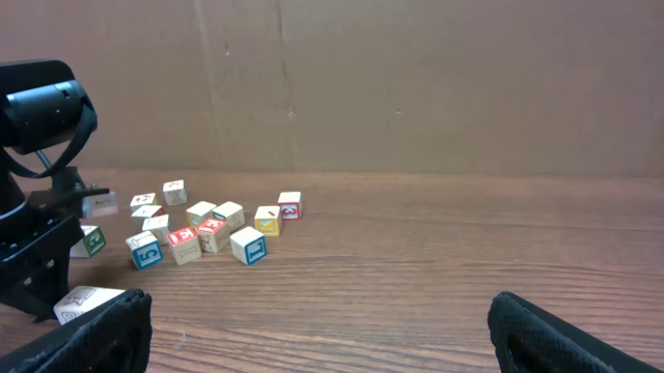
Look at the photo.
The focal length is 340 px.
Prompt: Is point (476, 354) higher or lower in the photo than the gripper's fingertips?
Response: Lower.

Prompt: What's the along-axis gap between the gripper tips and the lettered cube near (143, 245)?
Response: 258 millimetres.

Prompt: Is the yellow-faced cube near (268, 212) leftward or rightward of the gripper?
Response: Left.

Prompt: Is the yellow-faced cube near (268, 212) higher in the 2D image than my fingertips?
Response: Yes.

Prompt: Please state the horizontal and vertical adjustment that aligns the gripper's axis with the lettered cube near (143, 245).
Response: Left 221 millimetres, down 158 millimetres.

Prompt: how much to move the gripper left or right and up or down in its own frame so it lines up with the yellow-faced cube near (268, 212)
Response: Left 83 millimetres, down 149 millimetres.

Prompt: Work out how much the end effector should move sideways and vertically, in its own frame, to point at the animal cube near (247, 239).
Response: Left 98 millimetres, down 152 millimetres.

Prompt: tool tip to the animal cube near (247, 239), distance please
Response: 317 millimetres.

